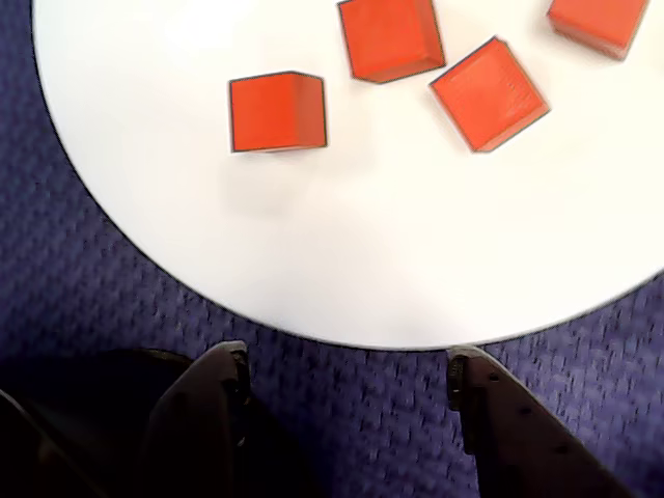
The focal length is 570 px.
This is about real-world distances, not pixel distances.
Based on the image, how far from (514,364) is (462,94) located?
8.1 centimetres

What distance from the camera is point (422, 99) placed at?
0.168m

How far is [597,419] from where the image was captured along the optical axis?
158mm

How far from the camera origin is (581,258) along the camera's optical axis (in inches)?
6.04

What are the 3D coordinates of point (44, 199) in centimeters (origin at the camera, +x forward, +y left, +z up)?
(22.8, 15.7, 2.2)

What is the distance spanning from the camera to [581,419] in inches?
6.27

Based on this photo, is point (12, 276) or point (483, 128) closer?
point (483, 128)

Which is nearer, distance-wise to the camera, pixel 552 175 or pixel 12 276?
pixel 552 175

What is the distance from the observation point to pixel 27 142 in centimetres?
23.2

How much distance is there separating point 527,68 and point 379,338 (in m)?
0.093

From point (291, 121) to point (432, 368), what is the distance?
3.39 inches

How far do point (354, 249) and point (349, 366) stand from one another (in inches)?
1.55

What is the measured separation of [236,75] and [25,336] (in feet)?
0.602

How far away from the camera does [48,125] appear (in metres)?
0.224

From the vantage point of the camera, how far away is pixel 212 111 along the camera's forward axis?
193 mm

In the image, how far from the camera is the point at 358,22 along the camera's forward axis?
15.3 cm

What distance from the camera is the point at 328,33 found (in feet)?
0.579

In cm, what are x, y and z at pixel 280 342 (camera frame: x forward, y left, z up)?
(19.2, 3.2, -3.3)

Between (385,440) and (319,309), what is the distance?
1.97 inches

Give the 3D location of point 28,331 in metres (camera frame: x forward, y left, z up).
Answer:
(0.243, 0.181, -0.045)
